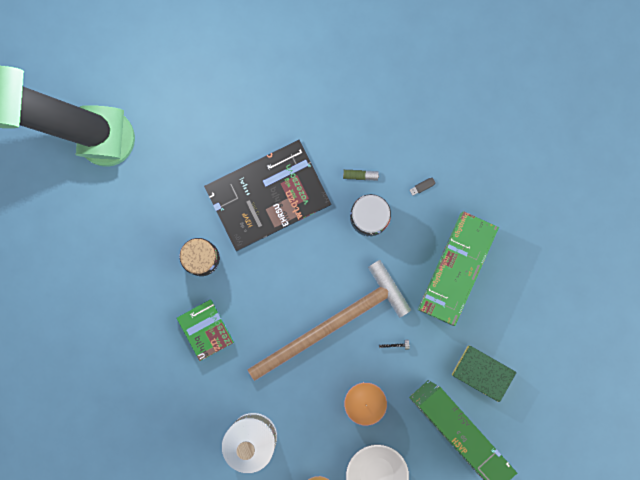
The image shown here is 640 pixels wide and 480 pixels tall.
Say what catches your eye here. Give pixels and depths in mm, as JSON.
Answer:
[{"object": "book", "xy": [267, 195], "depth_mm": 2940}]

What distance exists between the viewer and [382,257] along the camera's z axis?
2950mm

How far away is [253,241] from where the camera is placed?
9.631ft

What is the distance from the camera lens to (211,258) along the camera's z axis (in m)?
2.845

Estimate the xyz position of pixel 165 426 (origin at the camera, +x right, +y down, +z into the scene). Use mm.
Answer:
(-286, 345, 2935)

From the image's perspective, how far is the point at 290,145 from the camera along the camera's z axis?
9.660 ft

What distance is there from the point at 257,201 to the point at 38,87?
46.3 cm

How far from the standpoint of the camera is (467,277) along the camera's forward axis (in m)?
2.883

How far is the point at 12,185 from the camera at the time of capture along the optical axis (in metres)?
2.956

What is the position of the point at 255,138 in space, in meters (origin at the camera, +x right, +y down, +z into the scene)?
(-0.120, -0.189, 2.961)

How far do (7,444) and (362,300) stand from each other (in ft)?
2.322

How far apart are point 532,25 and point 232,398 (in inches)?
35.15

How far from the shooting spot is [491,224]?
9.475ft

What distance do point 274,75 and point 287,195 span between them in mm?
228

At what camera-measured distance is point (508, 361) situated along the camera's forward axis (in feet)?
9.648
